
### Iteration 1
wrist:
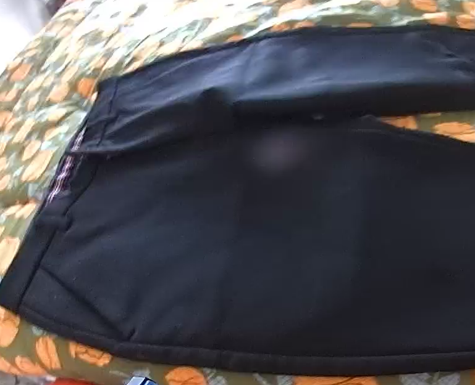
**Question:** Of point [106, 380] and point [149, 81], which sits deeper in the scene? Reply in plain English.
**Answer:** Point [149, 81] lies farther out.


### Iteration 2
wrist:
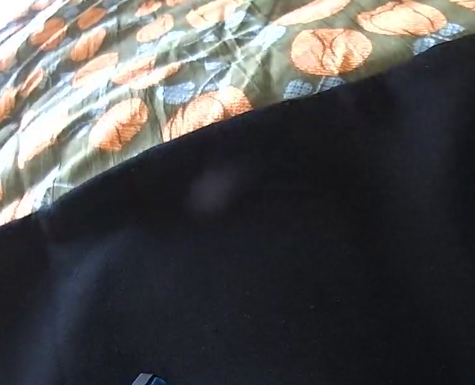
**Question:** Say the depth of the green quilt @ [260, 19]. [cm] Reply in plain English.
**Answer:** About 25 centimeters from the camera.

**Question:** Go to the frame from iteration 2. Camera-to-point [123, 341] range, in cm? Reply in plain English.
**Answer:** I'd estimate 12 centimeters.


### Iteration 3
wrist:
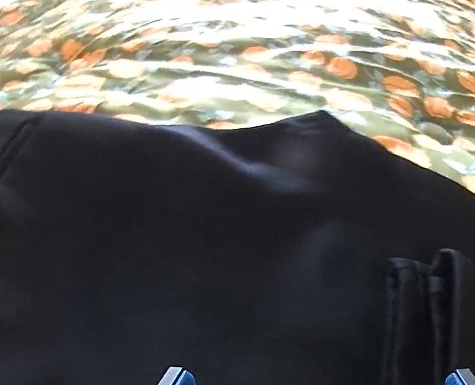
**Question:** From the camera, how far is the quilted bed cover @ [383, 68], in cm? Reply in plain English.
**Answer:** Somewhere near 41 centimeters.

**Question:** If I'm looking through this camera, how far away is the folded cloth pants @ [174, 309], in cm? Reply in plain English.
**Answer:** The camera is 17 centimeters from the folded cloth pants @ [174, 309].


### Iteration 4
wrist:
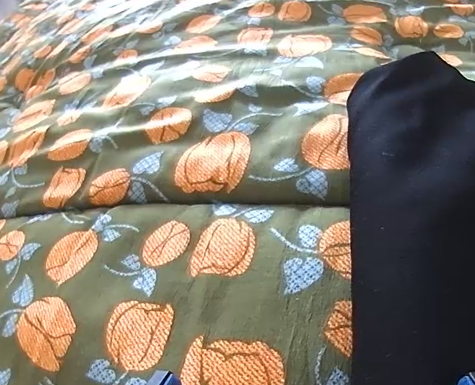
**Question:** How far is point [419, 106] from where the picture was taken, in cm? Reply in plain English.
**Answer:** I'd say 17 centimeters.

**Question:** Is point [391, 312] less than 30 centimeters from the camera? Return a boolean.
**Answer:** true

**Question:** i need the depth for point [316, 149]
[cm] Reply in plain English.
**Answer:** Roughly 22 centimeters.

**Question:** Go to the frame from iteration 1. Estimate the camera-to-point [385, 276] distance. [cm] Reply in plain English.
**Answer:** It's roughly 24 centimeters from the lens.

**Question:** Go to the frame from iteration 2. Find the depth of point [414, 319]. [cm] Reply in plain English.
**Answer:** Looks like 10 centimeters.

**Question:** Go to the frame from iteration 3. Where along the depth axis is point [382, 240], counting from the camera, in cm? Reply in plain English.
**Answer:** It's 20 centimeters away.

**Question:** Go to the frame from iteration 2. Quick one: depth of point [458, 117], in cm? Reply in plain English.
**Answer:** About 14 centimeters from the camera.

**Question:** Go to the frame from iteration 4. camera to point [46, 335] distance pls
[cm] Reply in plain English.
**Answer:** The depth is 17 centimeters.

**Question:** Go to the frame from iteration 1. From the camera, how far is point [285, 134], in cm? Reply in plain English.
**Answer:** Approximately 34 centimeters.

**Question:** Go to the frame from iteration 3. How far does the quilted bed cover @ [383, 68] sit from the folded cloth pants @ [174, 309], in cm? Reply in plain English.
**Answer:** Estimated: 37 centimeters.

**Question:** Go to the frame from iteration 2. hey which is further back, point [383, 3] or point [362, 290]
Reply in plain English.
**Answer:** I'd go with point [383, 3].

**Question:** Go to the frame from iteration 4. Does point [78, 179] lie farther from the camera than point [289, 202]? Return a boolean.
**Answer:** true

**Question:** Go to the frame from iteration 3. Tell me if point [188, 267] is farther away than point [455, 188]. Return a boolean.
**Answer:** false

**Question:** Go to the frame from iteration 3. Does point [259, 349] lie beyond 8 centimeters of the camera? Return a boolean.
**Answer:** true

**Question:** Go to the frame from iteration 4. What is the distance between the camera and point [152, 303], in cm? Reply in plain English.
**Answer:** About 18 centimeters.

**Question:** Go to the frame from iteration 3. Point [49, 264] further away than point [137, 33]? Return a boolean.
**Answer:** false

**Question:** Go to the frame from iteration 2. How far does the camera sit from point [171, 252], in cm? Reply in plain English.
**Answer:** It's 14 centimeters away.

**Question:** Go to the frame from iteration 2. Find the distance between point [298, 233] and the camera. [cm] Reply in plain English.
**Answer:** It's 13 centimeters away.

